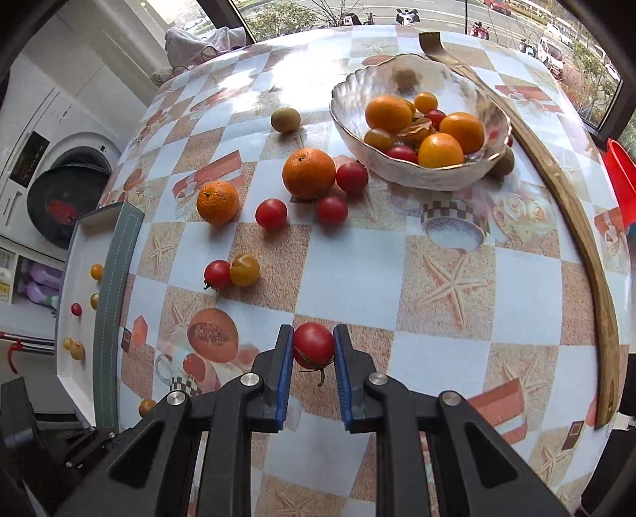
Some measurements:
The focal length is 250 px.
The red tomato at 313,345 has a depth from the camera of 108 millimeters.
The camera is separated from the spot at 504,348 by 115 millimeters.
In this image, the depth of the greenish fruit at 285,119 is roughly 191 millimeters.
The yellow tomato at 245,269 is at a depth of 160 millimeters.
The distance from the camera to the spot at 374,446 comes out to 123 millimeters.
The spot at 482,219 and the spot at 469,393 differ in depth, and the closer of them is the spot at 469,393.
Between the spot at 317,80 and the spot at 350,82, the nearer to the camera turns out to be the spot at 350,82.
